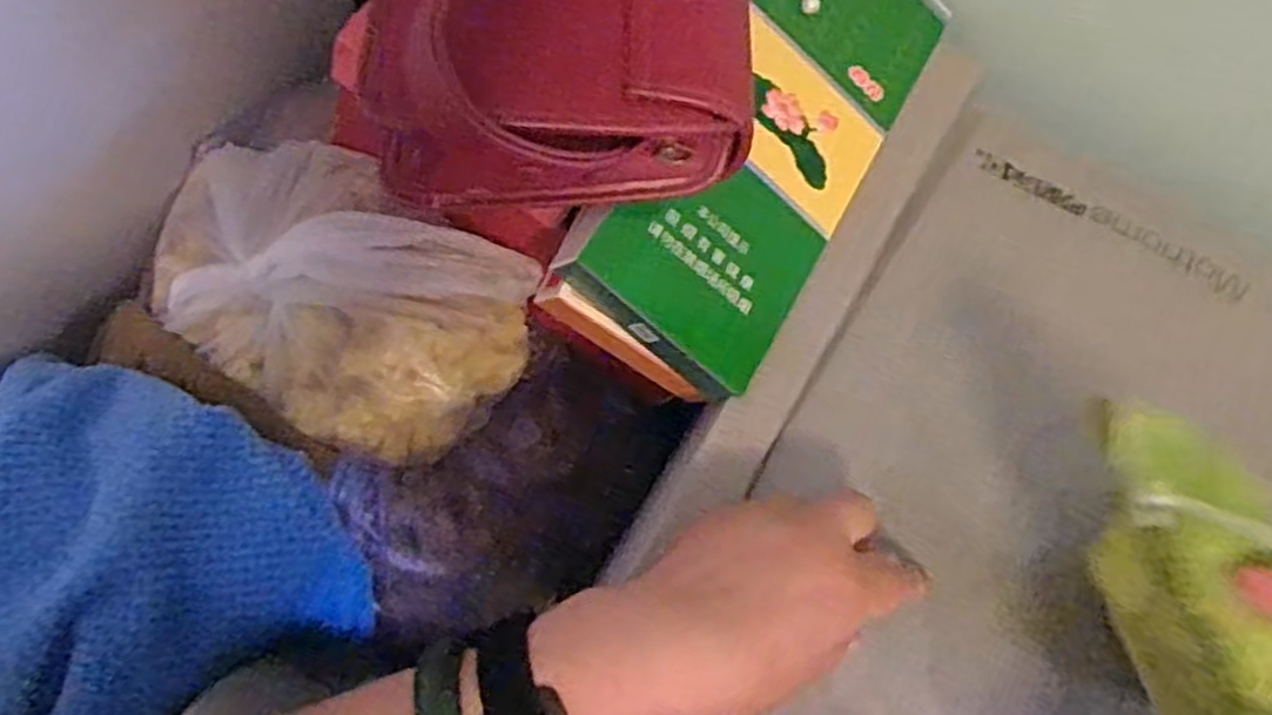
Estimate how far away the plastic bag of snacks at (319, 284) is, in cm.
57.3
